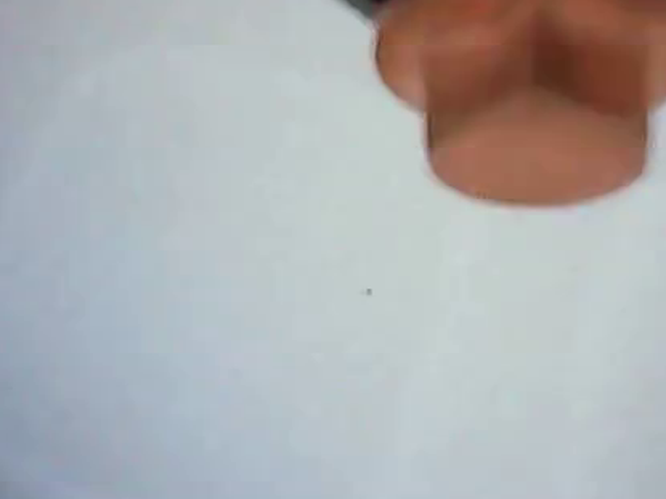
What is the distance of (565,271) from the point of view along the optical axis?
0.651 feet

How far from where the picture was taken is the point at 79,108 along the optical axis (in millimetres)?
195

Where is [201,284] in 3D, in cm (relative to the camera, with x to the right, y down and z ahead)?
(-3.8, 1.0, 20.9)

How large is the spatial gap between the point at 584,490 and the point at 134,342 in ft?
0.460

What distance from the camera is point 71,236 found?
20.7 cm

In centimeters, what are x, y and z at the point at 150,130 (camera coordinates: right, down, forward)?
(-5.0, -3.2, 19.6)

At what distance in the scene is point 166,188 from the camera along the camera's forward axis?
20.0 cm

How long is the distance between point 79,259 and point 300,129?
0.245 ft

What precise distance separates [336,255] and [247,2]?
7.2cm

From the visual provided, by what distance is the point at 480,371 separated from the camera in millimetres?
210

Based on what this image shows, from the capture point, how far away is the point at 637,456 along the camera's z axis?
0.215 metres

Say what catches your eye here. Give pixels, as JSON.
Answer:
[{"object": "copper bolt", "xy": [536, 87]}]

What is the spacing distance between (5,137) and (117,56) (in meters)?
0.040

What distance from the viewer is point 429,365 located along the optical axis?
8.29 inches

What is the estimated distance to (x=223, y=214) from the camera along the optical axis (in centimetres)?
20.1
